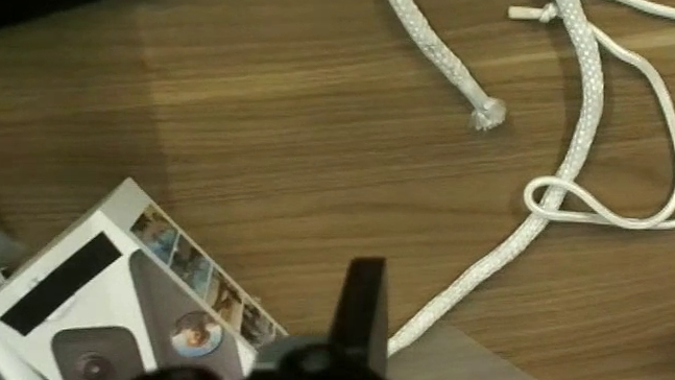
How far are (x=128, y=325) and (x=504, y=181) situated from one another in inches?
10.44

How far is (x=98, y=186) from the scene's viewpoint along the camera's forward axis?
549mm

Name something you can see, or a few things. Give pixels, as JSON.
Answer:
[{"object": "thick white rope", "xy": [592, 93]}, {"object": "thin white rope", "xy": [649, 223]}]

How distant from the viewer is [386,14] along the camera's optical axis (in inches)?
19.35

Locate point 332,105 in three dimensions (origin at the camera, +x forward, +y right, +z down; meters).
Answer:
(0.516, -0.002, -0.056)

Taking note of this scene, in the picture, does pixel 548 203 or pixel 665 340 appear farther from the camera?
pixel 665 340

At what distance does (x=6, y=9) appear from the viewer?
49.7cm

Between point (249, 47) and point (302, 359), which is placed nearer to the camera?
point (302, 359)

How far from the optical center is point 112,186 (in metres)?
0.55

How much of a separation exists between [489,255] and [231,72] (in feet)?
0.72

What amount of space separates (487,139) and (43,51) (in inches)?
11.46

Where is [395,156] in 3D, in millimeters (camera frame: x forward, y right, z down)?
(526, 41, -23)

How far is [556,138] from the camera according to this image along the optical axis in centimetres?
51.2

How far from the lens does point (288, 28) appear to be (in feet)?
1.64

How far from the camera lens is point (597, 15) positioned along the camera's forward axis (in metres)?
0.48

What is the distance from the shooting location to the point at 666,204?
1.712 ft

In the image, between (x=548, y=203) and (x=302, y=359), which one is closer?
(x=302, y=359)

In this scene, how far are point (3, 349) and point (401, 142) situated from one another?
287 millimetres
